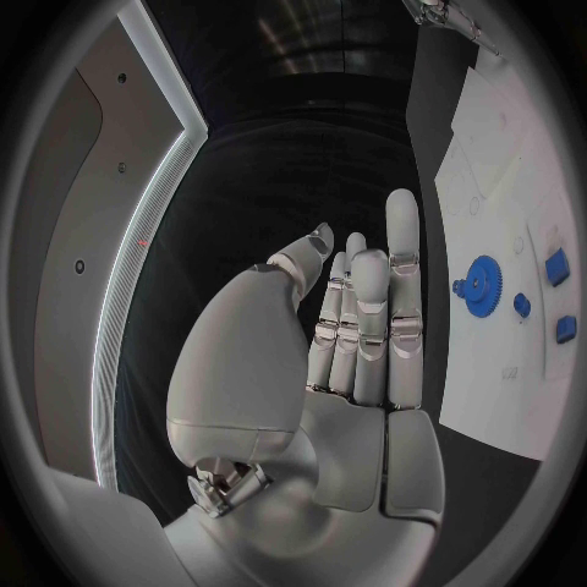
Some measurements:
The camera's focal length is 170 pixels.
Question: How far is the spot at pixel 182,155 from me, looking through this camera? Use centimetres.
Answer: About 109.8 cm.

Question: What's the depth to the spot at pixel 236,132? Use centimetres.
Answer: About 102.2 cm.

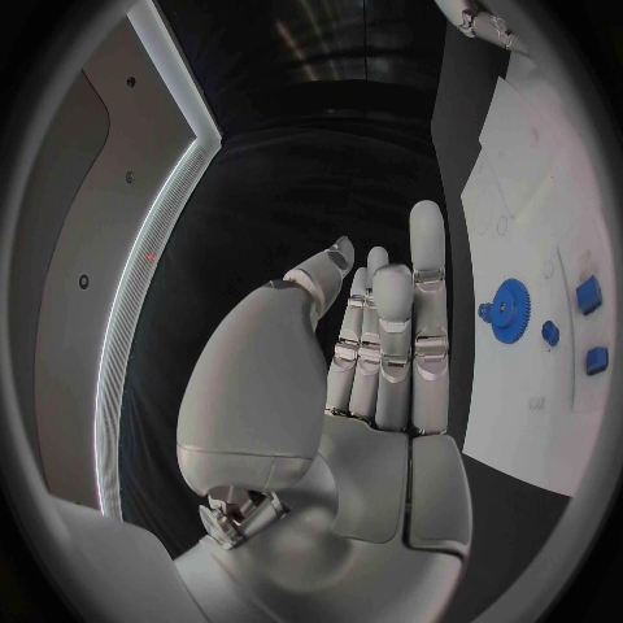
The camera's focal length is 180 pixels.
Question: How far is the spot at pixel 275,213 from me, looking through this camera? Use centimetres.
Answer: About 72.5 cm.

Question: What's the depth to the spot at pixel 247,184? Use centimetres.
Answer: About 86.5 cm.

